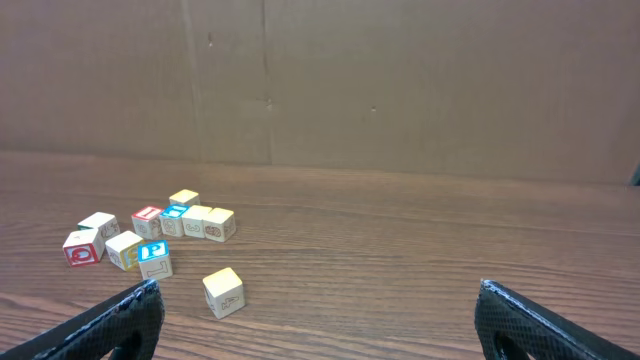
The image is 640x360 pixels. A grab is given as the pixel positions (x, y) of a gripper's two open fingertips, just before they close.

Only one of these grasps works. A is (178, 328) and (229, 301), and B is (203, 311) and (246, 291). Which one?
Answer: B

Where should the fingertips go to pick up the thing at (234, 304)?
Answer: [[198, 312], [248, 287]]

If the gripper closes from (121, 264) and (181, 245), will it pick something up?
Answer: No

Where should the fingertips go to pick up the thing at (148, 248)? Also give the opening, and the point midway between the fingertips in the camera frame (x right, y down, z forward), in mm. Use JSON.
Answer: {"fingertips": [[131, 273], [181, 259]], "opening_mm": 52, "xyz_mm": [-182, 100, 366]}

